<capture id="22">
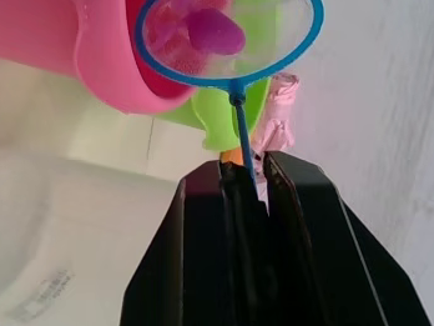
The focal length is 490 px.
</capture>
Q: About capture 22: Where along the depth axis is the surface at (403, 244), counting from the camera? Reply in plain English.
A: The surface at (403, 244) is at a depth of 66.6 centimetres.
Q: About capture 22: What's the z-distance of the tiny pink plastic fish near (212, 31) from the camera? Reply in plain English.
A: The depth of the tiny pink plastic fish near (212, 31) is 15.6 centimetres.
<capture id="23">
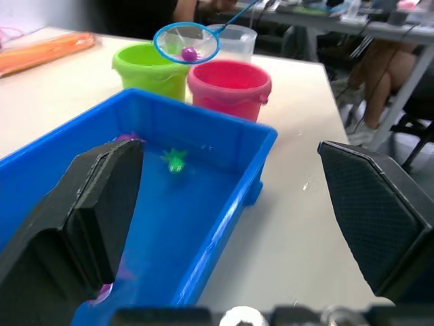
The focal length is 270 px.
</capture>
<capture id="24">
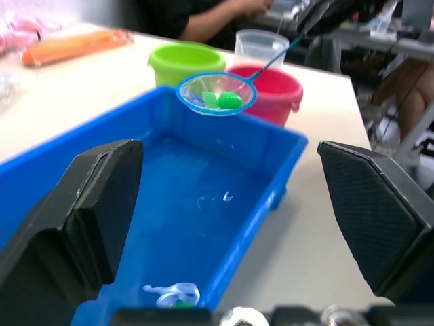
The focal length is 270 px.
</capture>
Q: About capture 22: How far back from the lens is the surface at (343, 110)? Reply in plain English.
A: From the lens, the surface at (343, 110) is about 65.5 centimetres away.
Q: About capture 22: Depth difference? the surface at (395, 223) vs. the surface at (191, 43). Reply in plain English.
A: The distance from the camera to the surface at (395, 223) exceeds that to the surface at (191, 43) by 51.2 centimetres.
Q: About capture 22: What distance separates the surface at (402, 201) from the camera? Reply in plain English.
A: The camera is separated from the surface at (402, 201) by 65.7 centimetres.
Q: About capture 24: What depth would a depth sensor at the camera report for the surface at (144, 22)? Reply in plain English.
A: Seen from the camera, the surface at (144, 22) lies at a depth of 88.5 centimetres.
